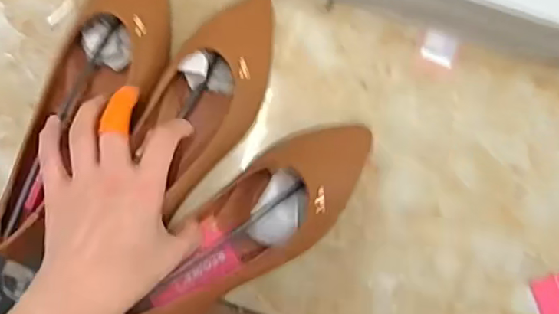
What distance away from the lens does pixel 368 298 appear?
18.42 inches

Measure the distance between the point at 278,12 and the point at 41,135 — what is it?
22.5cm

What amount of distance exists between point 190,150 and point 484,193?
0.255m

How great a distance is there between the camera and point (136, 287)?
1.216 ft

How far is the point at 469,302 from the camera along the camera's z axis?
1.572 feet

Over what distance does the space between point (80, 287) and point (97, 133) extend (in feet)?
0.345

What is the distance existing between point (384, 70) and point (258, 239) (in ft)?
0.608

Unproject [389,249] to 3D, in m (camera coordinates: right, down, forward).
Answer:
(0.092, 0.077, 0.476)

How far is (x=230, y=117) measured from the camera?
1.461 feet

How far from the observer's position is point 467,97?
0.495 meters

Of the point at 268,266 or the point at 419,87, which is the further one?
the point at 419,87

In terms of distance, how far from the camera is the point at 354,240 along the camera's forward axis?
474mm

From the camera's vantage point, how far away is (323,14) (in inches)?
19.54

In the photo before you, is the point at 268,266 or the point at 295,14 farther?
the point at 295,14

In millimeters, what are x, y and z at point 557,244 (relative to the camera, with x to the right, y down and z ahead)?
(237, 74, 487)

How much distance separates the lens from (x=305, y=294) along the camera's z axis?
0.470 m

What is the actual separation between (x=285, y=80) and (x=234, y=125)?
68mm

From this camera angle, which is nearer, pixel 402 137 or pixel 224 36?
pixel 224 36

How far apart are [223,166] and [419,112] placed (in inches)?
6.98

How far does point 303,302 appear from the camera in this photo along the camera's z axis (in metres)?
0.468

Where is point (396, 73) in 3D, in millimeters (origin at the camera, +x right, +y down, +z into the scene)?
(103, -74, 490)
